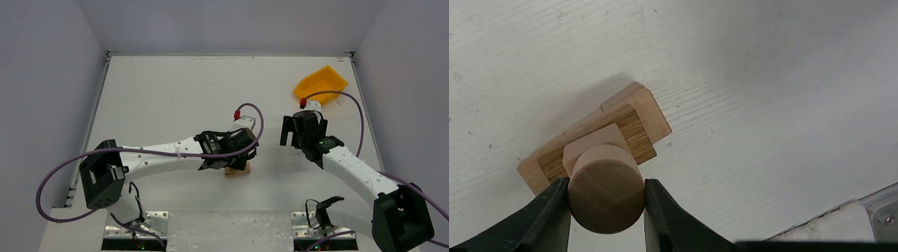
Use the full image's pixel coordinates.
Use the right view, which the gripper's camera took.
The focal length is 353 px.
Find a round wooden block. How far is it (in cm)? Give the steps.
Location: (605, 201)
Opposite edges: (568, 189), (644, 189)
Span in the image = 644 - 568 = 76 px
Actual span ≈ 2.8 cm
Distance = focal length × actual span / span in the image = 353 × 2.8 / 76 = 13.0 cm
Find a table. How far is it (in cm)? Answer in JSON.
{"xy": [763, 34], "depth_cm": 24.3}
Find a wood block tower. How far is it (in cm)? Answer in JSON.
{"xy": [632, 120], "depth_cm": 19.0}
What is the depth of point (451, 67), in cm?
22.6
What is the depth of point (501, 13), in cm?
22.1
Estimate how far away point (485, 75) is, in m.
0.229
